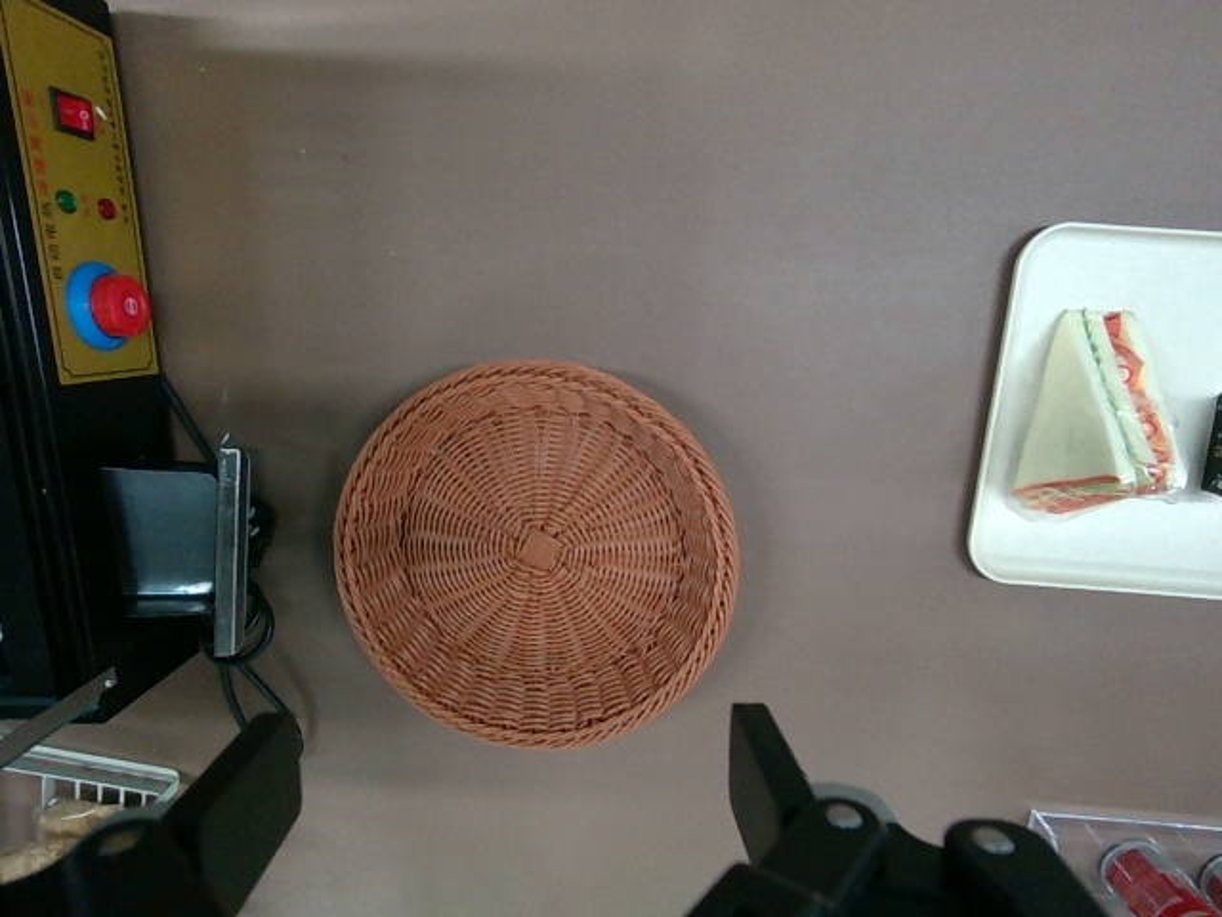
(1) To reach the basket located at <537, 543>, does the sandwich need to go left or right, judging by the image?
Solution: left
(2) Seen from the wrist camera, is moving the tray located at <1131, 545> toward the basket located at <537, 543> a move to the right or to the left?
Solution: left
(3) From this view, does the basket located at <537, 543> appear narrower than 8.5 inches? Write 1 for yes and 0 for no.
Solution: 0
